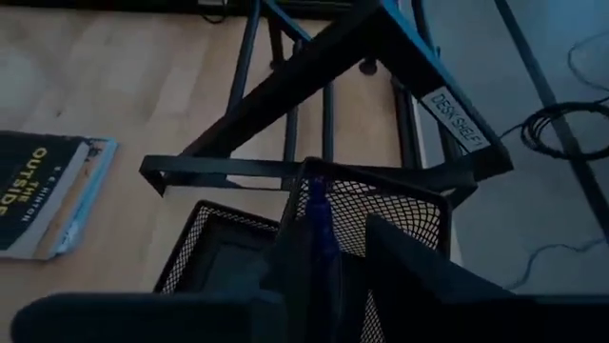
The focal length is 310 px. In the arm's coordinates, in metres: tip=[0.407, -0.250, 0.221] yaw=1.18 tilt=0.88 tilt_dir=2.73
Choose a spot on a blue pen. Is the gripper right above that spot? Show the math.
Blue pen: at (320, 214)
Going straight down, the gripper lands at: (309, 304)
Error right in the picture ≈ -0.006 m (measured parallel to the ground, though from here the point appears right of the landing spot)
Error up in the picture ≈ 0.001 m
Picture right, in the arm's axes = (cos(yaw), sin(yaw)) = (cos(1.18), sin(1.18)) = (0.381, 0.925)
Picture up, in the arm's axes = (-sin(yaw), cos(yaw)) = (-0.925, 0.381)
Move = error right · picture right + error up · picture up = -0.006 · (0.381, 0.925) + 0.001 · (-0.925, 0.381) = (-0.003, -0.005) m
Goal = tip + move = (0.407, -0.250) + (-0.003, -0.005) = (0.404, -0.255) m
Distance to move = √((-0.003)² + (-0.005)²) = 0.006 m
Lined up (within 0.02 m)? 0.006 < 0.02, so yes
